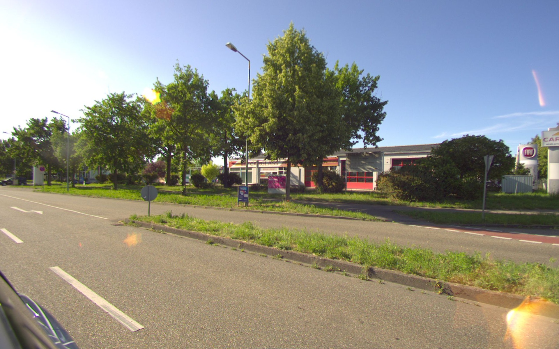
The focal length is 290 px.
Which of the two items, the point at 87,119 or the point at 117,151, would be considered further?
the point at 87,119

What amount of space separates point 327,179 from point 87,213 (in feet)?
54.1

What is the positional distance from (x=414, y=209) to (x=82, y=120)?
30.2 metres

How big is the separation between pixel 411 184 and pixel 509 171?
7.85 m

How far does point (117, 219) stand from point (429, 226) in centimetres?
1225

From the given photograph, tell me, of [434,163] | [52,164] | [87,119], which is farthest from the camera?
[52,164]

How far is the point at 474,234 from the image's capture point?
9.09 m

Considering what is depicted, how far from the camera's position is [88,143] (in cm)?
2662

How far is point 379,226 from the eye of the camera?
10815 millimetres

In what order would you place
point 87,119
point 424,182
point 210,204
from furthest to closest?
point 87,119, point 424,182, point 210,204

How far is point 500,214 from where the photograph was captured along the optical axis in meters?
13.8

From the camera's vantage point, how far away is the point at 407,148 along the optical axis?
34620mm

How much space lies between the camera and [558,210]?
16.2 meters

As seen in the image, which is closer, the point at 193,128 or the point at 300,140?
the point at 300,140

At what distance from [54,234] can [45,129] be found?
159 feet

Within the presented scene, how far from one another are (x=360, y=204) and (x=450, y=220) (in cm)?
696

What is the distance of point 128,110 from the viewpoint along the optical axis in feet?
98.9

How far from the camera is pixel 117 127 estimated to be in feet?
92.4

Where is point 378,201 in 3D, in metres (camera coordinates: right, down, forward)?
(6.76, 1.82, 19.10)

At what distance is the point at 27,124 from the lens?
42779 millimetres

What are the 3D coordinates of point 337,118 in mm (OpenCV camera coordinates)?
(3117, -2654, 14415)

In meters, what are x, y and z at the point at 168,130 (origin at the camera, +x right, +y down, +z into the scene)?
(-7.51, -2.94, 20.52)

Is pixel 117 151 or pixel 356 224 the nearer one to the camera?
pixel 356 224
